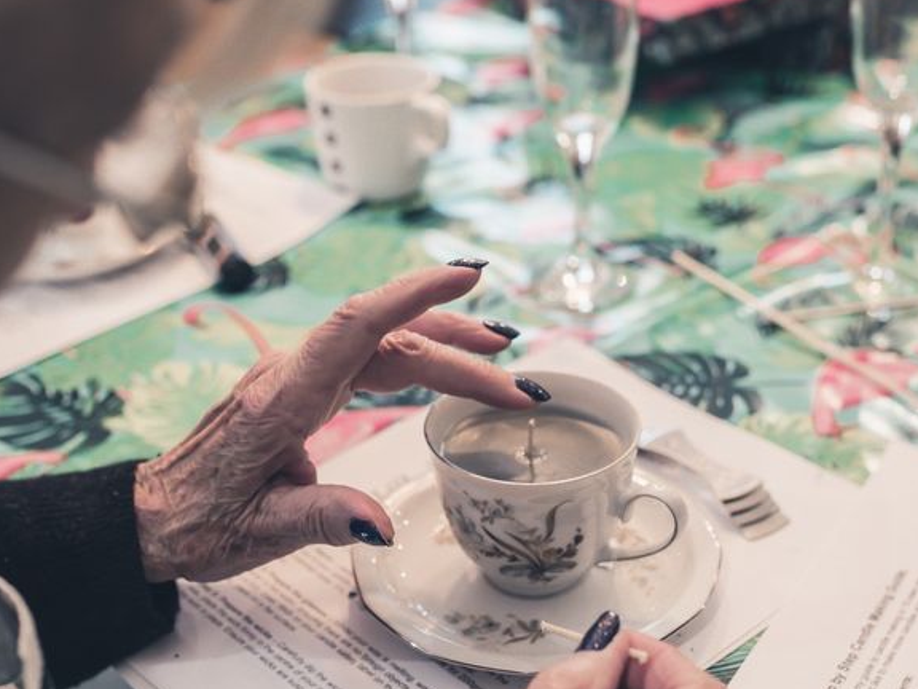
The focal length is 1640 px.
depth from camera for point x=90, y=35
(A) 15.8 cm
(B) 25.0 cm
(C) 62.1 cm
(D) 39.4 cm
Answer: D
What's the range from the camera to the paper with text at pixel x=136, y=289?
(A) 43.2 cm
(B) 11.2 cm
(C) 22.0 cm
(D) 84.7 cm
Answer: D
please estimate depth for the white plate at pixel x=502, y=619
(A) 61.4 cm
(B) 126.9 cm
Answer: A
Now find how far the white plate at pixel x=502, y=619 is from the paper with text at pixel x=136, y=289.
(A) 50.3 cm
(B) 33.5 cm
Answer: B
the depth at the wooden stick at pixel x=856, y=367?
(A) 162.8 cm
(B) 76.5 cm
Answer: B
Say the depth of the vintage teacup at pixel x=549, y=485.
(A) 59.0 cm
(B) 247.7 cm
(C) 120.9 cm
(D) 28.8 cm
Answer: A
